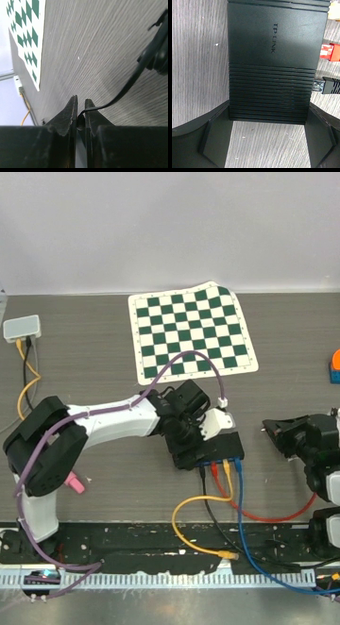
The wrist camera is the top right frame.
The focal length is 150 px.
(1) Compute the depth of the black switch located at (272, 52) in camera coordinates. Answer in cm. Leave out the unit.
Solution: 10.4
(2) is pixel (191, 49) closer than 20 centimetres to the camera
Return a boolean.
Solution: True
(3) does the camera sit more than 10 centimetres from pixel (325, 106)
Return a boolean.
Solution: True
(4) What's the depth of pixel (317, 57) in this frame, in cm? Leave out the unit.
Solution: 10.4
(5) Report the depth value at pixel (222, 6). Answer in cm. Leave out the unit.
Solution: 11.9
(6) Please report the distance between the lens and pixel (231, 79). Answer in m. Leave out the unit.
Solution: 0.113
